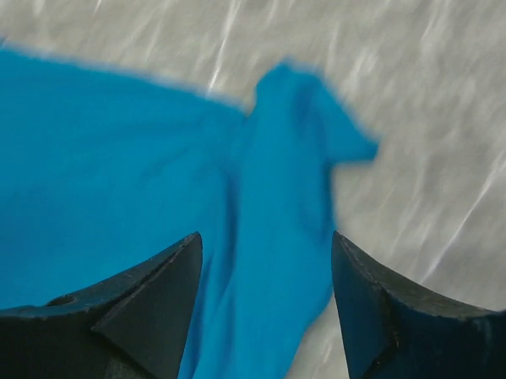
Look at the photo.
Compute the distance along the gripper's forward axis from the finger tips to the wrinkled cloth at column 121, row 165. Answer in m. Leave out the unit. 0.162
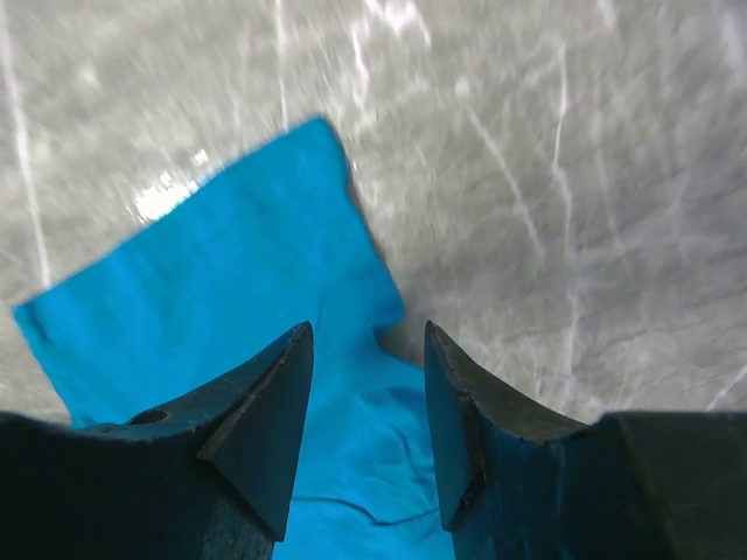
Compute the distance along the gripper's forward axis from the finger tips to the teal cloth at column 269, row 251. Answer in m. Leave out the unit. 0.041
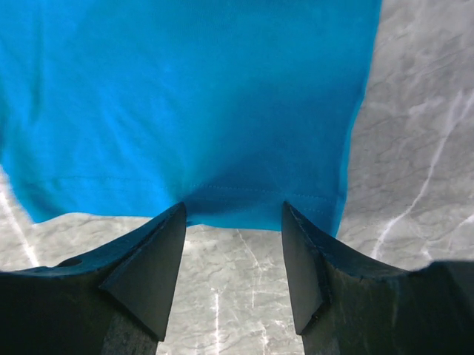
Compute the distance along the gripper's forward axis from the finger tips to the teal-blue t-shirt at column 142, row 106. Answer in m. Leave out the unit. 0.027
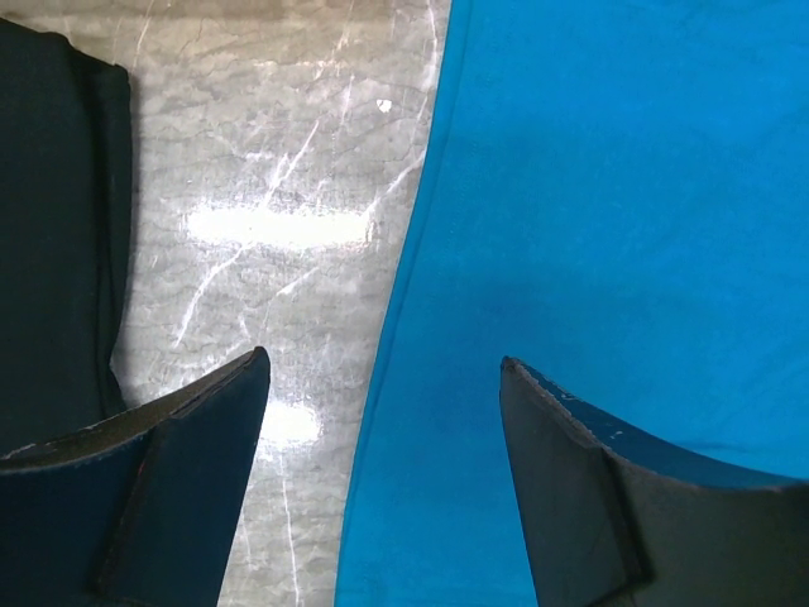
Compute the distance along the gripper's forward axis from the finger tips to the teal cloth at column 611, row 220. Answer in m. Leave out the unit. 0.116
